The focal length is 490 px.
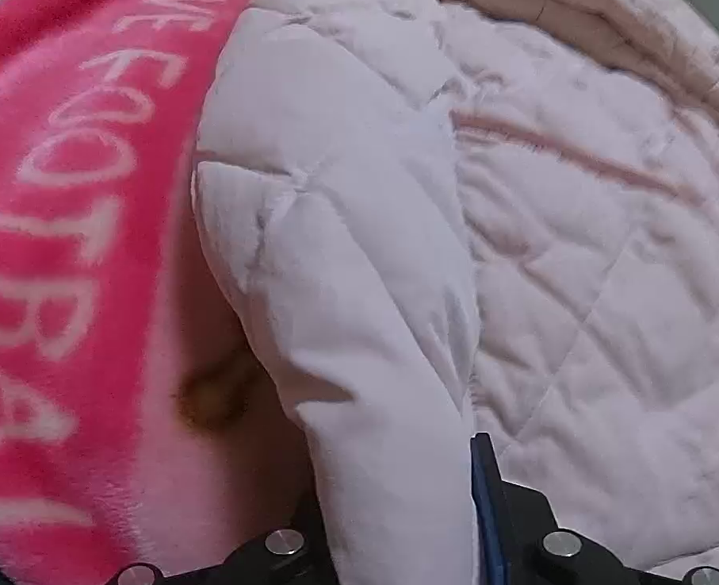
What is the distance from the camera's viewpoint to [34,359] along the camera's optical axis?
0.120 metres

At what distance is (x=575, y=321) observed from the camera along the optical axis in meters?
0.142

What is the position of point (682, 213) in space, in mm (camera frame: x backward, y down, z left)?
(-189, -40, -147)

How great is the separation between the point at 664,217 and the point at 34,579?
261mm

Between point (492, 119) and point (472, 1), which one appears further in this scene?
point (472, 1)

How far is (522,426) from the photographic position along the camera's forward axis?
0.414 feet

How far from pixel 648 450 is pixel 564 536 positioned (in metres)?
0.087

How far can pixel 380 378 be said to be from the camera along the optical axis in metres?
0.084

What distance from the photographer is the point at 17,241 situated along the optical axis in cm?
13.1

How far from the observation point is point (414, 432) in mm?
81

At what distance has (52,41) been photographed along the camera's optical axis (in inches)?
7.57

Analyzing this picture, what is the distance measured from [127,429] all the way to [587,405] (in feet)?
0.442

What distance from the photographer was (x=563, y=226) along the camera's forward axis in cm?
15.6

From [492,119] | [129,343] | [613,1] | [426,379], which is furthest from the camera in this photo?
[613,1]

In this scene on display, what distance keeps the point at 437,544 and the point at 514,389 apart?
0.220 ft

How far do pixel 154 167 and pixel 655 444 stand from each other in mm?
198

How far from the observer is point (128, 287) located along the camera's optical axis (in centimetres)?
13.8

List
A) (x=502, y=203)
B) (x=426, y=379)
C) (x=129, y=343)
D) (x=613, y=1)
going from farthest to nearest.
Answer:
1. (x=613, y=1)
2. (x=502, y=203)
3. (x=129, y=343)
4. (x=426, y=379)

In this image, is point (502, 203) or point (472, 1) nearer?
point (502, 203)

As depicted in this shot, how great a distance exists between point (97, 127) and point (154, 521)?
139mm

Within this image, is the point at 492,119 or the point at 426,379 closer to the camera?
the point at 426,379

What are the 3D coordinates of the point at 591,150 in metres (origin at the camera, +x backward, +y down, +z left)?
(-0.191, -0.065, -0.100)

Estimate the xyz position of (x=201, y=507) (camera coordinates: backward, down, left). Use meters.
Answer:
(-0.119, 0.057, 0.044)
